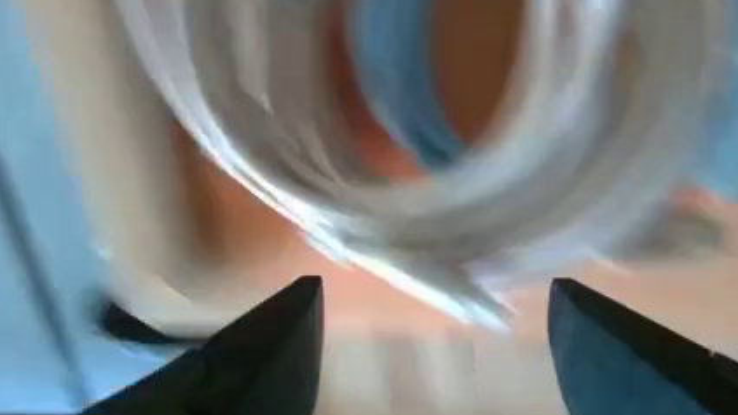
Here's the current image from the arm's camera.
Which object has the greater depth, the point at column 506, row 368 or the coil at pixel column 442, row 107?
The point at column 506, row 368
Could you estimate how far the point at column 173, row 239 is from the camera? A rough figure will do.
About 26 centimeters
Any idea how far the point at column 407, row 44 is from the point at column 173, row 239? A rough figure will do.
About 14 centimeters
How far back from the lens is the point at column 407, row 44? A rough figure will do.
About 20 centimeters
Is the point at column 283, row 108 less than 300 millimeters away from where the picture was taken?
Yes
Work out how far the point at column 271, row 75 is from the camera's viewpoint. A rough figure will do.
About 19 centimeters
